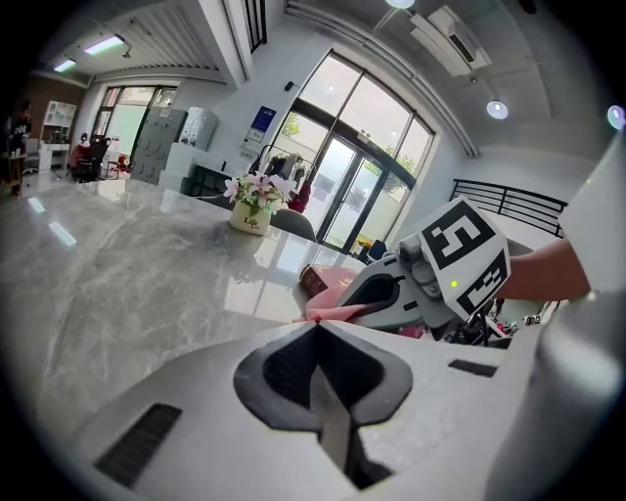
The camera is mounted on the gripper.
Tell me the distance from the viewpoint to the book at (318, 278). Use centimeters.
26.8
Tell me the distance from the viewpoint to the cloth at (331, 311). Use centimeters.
15.6
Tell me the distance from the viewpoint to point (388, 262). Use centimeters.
17.6
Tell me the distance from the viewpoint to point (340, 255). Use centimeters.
66.5
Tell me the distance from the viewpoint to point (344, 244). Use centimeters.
373.3
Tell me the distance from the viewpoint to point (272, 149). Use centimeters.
243.2
